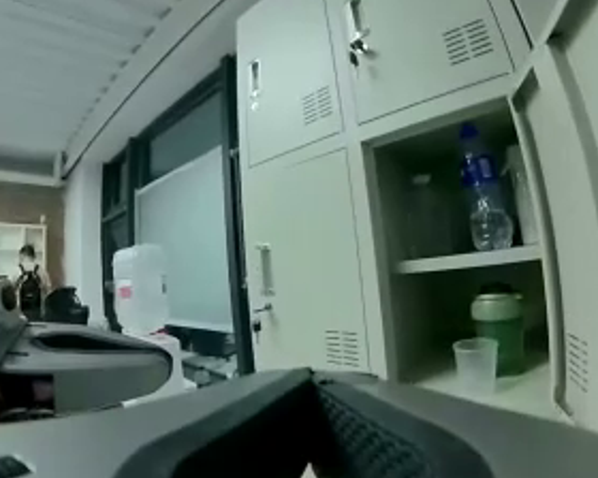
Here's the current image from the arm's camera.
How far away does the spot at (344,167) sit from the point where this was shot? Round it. ~0.54 m.
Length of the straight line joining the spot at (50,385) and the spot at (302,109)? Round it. ~0.59 m.
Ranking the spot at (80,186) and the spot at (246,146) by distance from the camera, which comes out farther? The spot at (80,186).
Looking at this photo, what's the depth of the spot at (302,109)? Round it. ~0.61 m.
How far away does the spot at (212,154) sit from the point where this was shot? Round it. ~2.11 m.
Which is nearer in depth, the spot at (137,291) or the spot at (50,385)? The spot at (50,385).
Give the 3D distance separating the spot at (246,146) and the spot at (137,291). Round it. ~1.15 m.
